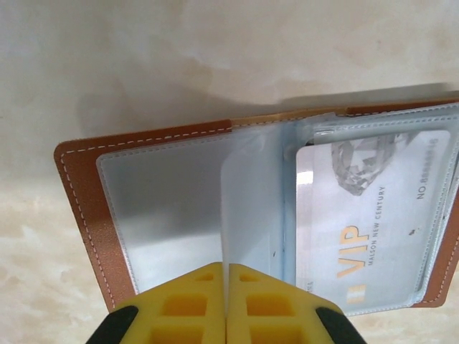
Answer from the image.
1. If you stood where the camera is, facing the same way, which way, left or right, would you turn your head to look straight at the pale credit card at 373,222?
right
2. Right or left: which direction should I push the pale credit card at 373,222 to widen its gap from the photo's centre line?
right
